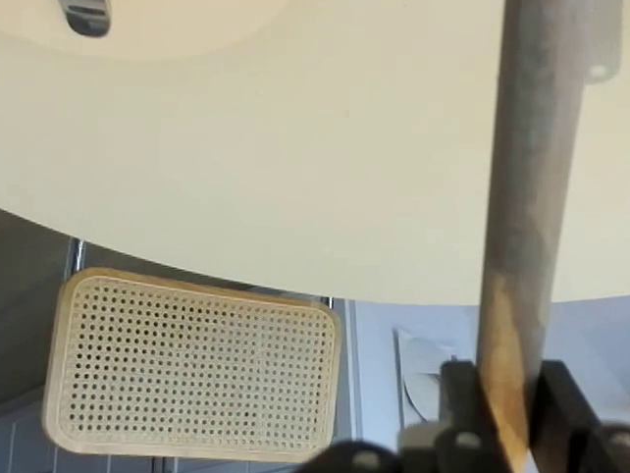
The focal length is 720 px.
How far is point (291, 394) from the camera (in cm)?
117.7
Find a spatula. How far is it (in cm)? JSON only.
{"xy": [534, 153], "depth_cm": 13.2}
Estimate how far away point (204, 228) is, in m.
0.616
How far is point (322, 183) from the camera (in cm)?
56.3
